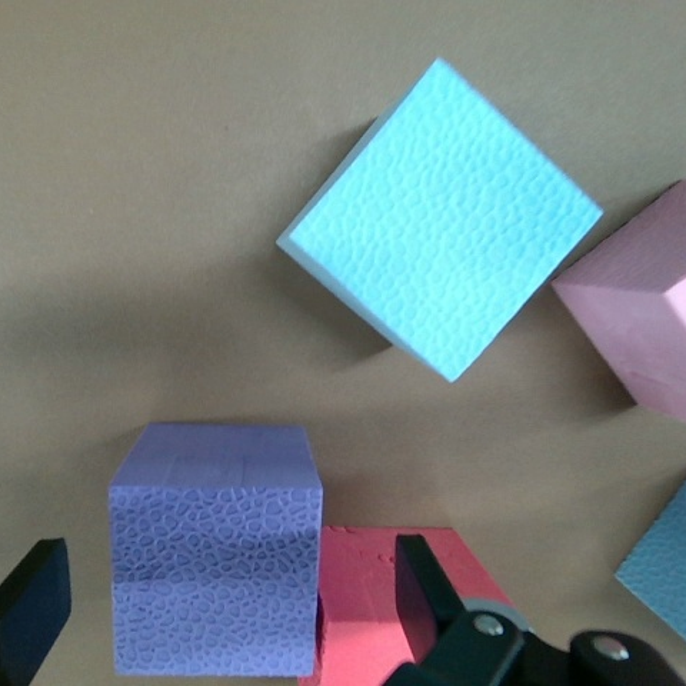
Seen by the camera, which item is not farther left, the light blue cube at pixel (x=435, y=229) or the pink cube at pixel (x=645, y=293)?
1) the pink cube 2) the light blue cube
1
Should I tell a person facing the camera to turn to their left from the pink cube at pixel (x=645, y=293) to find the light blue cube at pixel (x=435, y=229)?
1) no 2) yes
1
